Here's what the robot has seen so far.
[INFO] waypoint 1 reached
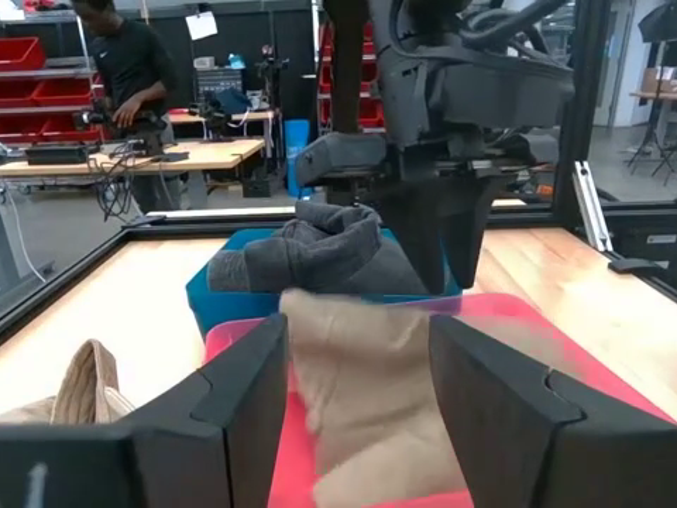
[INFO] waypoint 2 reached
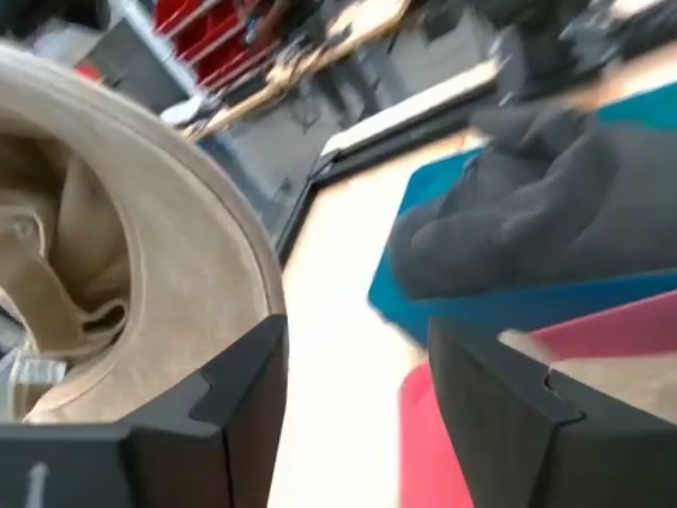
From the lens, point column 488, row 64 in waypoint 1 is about 24 cm away.
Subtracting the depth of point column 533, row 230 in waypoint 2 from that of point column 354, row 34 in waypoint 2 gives 165 cm.
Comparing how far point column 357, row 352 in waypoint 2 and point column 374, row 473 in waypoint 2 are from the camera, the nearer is point column 374, row 473 in waypoint 2.
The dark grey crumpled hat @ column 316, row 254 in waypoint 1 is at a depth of 42 cm.
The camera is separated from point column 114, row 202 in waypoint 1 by 224 cm.
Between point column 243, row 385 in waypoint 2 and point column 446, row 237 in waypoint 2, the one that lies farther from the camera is point column 446, row 237 in waypoint 2.
